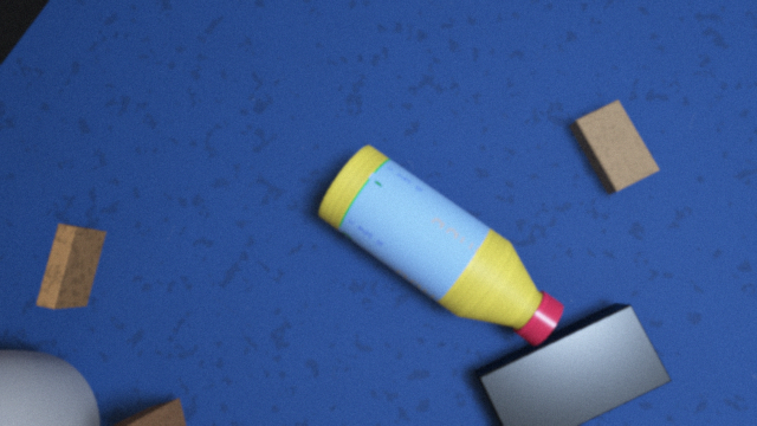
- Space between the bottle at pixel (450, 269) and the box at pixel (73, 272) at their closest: 6.0 inches
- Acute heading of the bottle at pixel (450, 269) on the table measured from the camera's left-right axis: 36 deg
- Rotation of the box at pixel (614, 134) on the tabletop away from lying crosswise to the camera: 64 deg
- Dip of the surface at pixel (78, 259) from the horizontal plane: 90 deg
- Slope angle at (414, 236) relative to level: 11 deg
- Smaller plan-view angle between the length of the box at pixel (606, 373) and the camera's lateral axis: 25 deg
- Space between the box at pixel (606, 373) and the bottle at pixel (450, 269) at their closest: 0.2 inches
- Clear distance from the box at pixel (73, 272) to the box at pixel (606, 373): 10.3 inches
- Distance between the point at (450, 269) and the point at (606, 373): 4.5 inches
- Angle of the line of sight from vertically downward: 8 deg
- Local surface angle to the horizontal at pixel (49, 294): 1 deg
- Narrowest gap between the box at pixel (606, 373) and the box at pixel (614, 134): 2.8 inches
